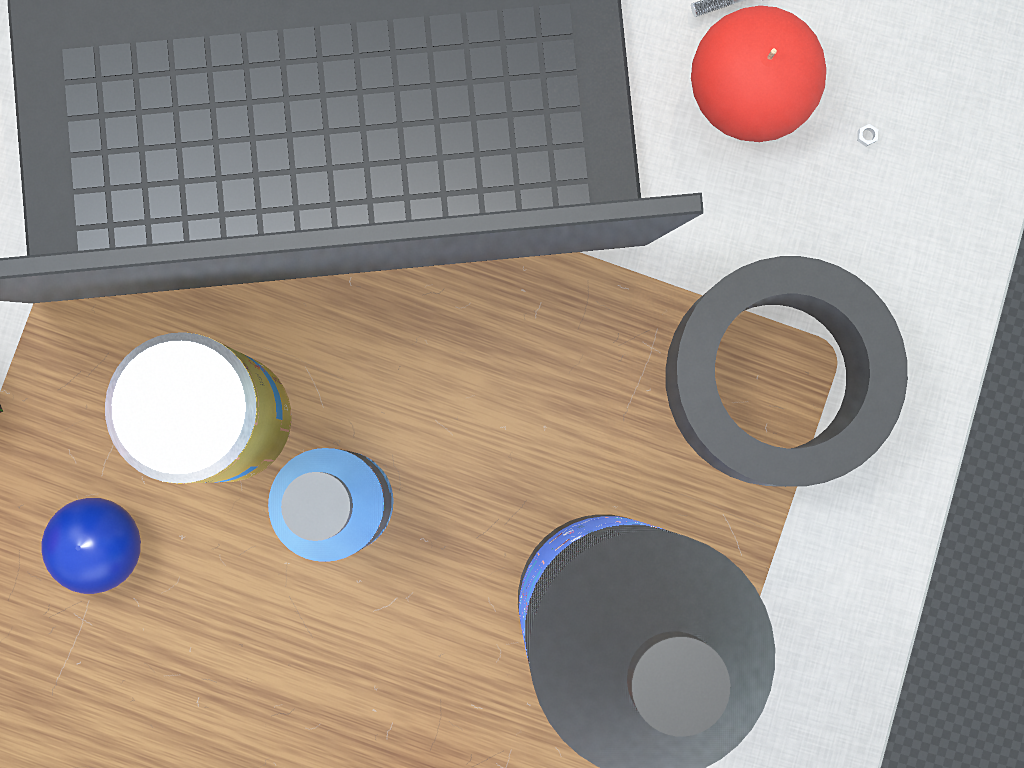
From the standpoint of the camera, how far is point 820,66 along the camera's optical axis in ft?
2.381

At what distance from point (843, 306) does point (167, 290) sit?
0.340 metres

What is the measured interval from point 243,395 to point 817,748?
0.349 meters

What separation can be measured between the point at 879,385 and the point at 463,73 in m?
0.264

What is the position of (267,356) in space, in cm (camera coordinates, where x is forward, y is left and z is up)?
(76.2, 12.7, 1.4)

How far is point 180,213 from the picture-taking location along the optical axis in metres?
0.753

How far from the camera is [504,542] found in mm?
758

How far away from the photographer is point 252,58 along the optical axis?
0.758 metres

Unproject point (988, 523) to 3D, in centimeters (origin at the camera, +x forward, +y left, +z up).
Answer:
(153.2, -49.7, -14.5)

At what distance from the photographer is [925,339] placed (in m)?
0.769

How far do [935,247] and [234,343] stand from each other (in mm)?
370

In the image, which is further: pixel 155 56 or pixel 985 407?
pixel 985 407

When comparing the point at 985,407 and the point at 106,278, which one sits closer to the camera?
the point at 106,278

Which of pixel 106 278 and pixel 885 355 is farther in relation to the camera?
pixel 885 355

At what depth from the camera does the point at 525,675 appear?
754mm

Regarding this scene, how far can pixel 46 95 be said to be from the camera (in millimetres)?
757

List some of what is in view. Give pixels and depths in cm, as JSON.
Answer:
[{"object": "laptop", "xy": [317, 140], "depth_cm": 75.6}, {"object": "bottle", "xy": [329, 503], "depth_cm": 64.0}]

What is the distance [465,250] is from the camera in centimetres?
65.6
